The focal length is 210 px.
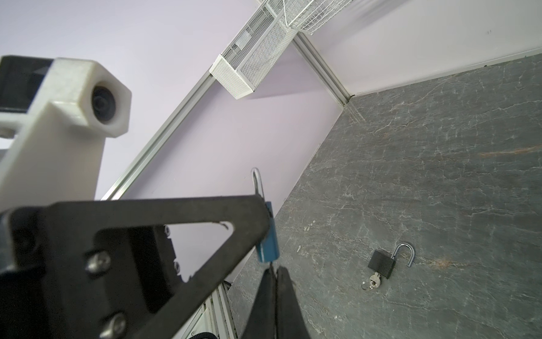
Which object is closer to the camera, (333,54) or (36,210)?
(36,210)

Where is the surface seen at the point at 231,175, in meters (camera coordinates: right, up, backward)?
(-0.121, -0.015, -0.632)

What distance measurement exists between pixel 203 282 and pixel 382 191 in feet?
1.314

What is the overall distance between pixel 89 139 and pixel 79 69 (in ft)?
0.111

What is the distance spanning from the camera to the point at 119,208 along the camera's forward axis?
3.20 inches

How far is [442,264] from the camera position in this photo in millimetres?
270

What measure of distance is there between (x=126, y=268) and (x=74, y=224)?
0.080 ft

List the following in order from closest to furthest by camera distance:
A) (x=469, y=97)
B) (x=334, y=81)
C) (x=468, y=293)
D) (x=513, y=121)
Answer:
(x=468, y=293) → (x=513, y=121) → (x=469, y=97) → (x=334, y=81)

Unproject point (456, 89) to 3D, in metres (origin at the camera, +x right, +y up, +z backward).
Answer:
(0.371, 0.150, -0.399)

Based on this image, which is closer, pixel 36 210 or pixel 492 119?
pixel 36 210

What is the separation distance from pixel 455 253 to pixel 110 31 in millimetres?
780

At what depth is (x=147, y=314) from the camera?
0.282 feet

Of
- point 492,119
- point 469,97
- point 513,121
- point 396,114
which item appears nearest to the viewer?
point 513,121

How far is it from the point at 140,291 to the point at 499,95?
0.524 meters

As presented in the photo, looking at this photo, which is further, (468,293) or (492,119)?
(492,119)

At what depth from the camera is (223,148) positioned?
61.6 centimetres

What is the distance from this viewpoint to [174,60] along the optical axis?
0.542 meters

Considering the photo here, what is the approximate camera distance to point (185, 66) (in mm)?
553

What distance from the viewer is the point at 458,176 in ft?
1.024

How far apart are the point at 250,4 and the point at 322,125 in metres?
0.416

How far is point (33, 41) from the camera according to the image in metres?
0.445

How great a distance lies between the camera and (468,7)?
0.358m

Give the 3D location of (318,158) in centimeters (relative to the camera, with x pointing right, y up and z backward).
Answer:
(14.8, 3.2, -63.6)
